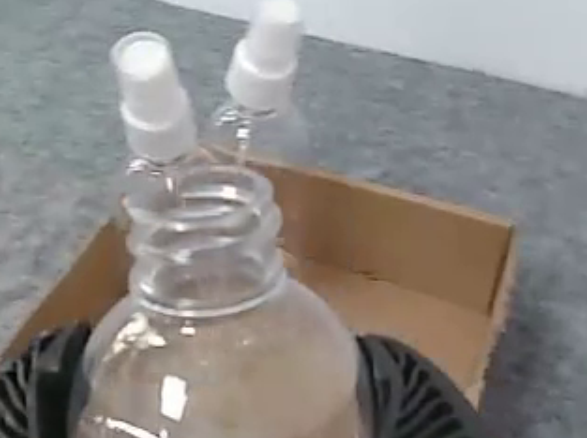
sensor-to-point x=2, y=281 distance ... 39.1 cm
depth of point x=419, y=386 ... 11.3 cm
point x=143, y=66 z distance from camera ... 25.0 cm
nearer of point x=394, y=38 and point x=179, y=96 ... point x=179, y=96
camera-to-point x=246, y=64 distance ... 29.2 cm
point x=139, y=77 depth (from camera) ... 25.0 cm
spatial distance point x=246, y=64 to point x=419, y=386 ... 19.7 cm
